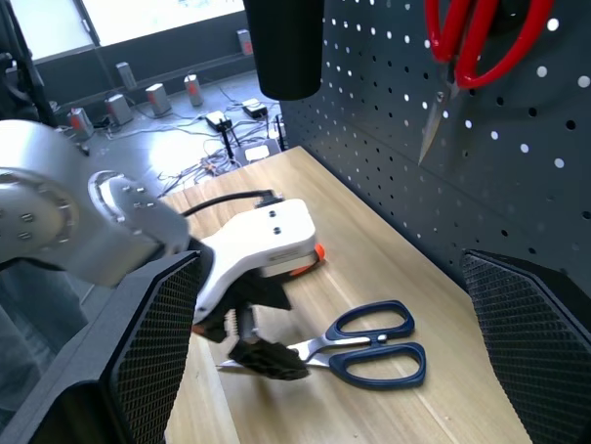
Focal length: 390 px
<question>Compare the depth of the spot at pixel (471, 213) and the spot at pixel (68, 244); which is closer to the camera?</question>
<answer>the spot at pixel (68, 244)</answer>
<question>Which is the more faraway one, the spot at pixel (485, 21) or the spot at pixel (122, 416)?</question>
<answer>the spot at pixel (485, 21)</answer>
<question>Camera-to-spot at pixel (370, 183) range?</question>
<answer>roughly 48.3 cm</answer>
